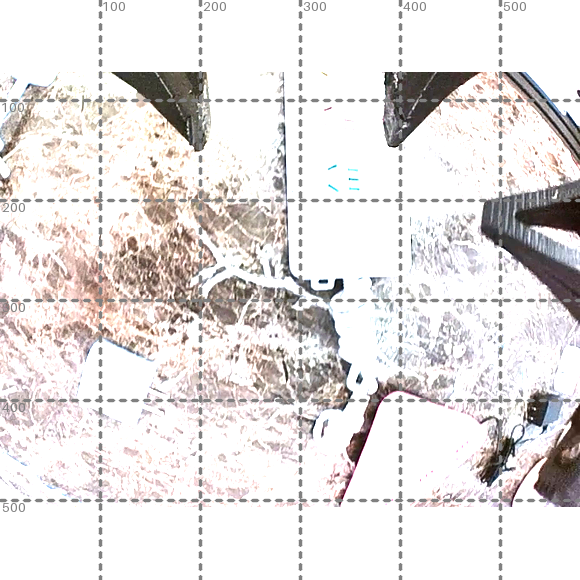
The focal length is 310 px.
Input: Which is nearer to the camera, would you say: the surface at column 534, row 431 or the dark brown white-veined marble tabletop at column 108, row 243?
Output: the dark brown white-veined marble tabletop at column 108, row 243
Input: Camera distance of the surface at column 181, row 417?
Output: 196 millimetres
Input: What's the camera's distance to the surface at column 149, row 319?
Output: 187 millimetres
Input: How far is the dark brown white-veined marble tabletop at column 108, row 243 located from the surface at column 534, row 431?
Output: 522 millimetres
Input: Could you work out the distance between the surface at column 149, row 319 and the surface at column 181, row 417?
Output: 73 millimetres
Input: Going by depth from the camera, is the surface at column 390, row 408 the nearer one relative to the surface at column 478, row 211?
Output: yes
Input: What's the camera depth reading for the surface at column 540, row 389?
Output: 304 millimetres
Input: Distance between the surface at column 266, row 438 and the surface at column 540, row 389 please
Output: 351 millimetres
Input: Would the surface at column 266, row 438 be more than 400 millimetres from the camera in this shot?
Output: no
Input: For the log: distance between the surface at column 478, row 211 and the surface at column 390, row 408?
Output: 195 millimetres
